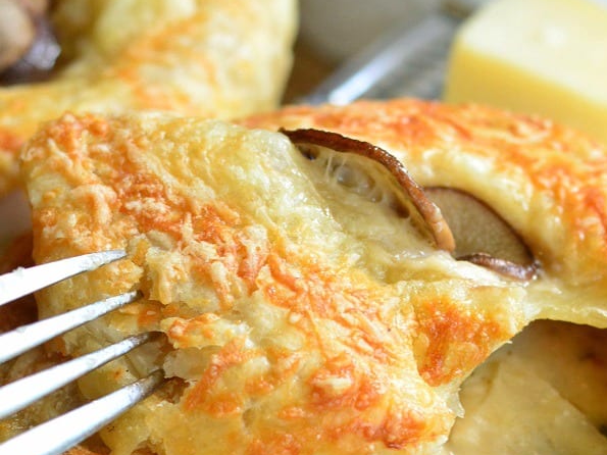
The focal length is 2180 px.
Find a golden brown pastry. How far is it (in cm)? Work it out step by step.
Location: (264, 300)
Endpoints: (26, 152), (452, 419)
Span in the image = sqrt((452 - 26)**2 + (419 - 152)**2) = 503 px
Actual span ~ 7.8 cm
Depth = focal length * actual span / span in the image = 2180 * 7.8 / 503 = 33.8 cm
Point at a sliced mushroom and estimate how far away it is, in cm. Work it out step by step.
Location: (374, 179)
Endpoints: (282, 130), (453, 239)
Span in the image = sqrt((453 - 282)**2 + (239 - 130)**2) = 203 px
Actual span ~ 3.2 cm
Depth = focal length * actual span / span in the image = 2180 * 3.2 / 203 = 34.4 cm
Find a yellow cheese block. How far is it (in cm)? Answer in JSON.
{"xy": [584, 70], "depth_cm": 47.7}
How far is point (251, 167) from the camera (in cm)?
34.6
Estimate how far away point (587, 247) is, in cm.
35.7
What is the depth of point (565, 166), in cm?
37.0
